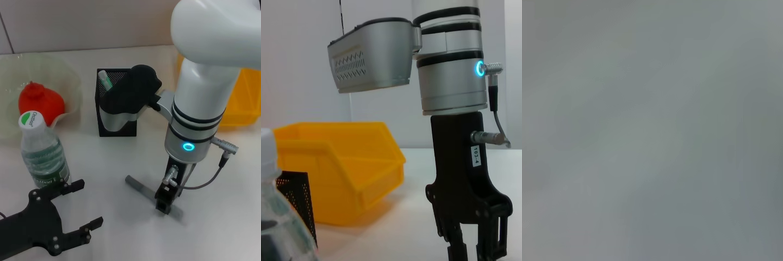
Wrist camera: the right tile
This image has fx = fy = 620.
| range to the spot at column 700, row 229 | 19.0 cm |
| distance from the spot at column 688, row 245 to the spot at column 564, row 130 | 5.2 cm |
| the spot at column 580, row 17 observed depth | 19.5 cm |
| the spot at column 564, row 130 depth estimate | 19.6 cm |
| depth reading for the spot at column 637, row 184 | 19.3 cm |
| the spot at column 678, row 125 camera depth | 19.1 cm |
| the spot at column 637, row 184–the spot at column 580, row 17 distance | 5.5 cm |
